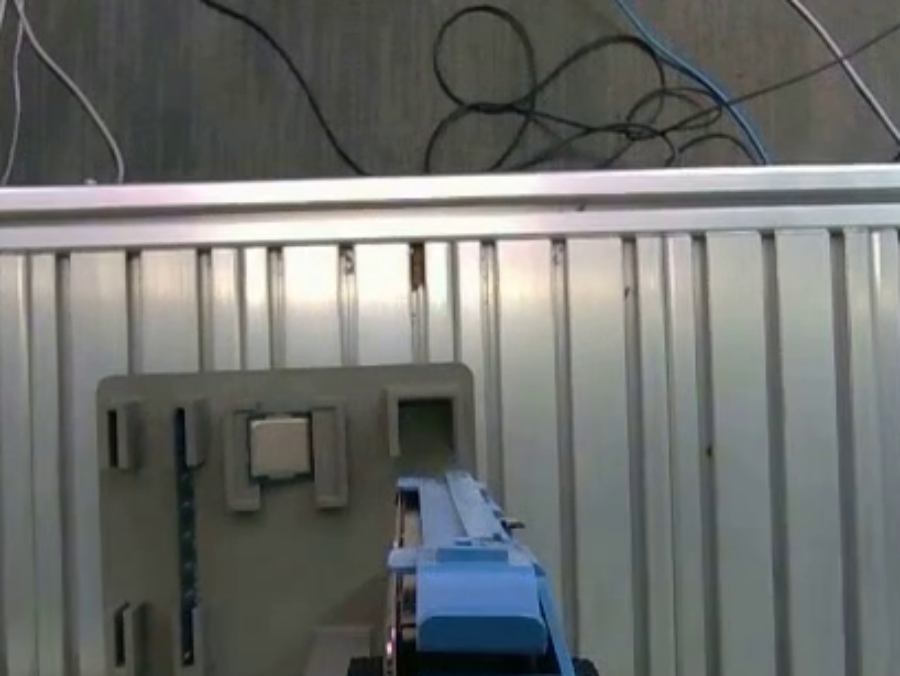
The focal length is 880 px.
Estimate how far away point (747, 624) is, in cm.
49.0
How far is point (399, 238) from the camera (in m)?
0.494
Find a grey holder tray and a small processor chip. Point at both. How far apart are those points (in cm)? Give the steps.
Grey holder tray: pixel (150, 485), depth ≈ 47.9 cm
Small processor chip: pixel (282, 448), depth ≈ 47.2 cm
Difference across the image ≈ 7.7 cm
Depth difference = 47.9 − 47.2 = 0.7 cm
Total distance = √(difference across the image² + depth difference²) = √(7.7² + 0.7²) = 7.7 cm
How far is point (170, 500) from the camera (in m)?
0.479
